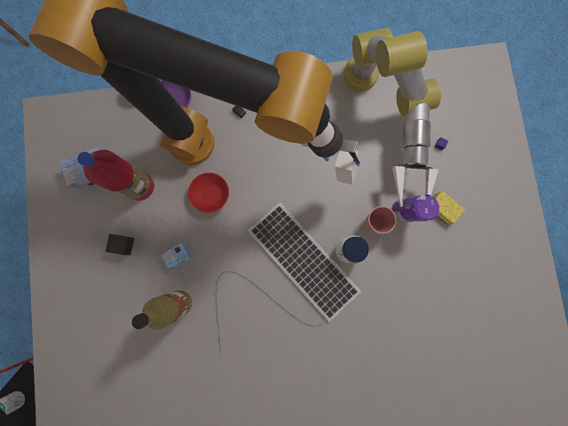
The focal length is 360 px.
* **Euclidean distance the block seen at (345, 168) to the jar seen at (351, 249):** 254 millimeters
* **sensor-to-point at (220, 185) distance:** 1085 millimeters
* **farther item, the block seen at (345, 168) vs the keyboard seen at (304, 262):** the keyboard
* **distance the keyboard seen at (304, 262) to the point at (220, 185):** 341 millimeters
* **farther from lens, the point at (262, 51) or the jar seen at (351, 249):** the point at (262, 51)
